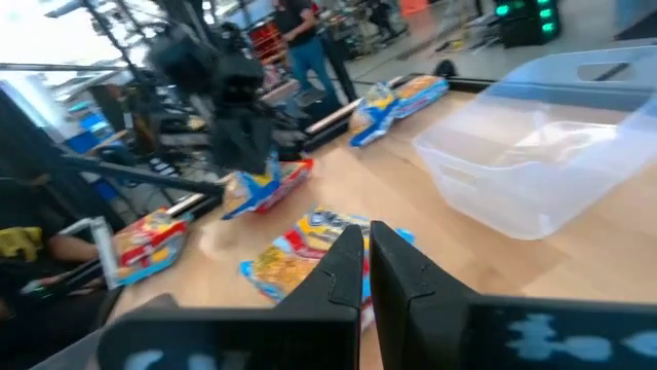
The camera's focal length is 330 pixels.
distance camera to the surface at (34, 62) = 3507 mm.
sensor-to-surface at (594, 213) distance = 272 mm.
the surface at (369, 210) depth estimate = 436 mm.
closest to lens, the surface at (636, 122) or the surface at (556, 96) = The surface at (636, 122).
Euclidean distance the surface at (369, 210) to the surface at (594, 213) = 234 mm.
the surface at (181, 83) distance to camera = 399 mm.
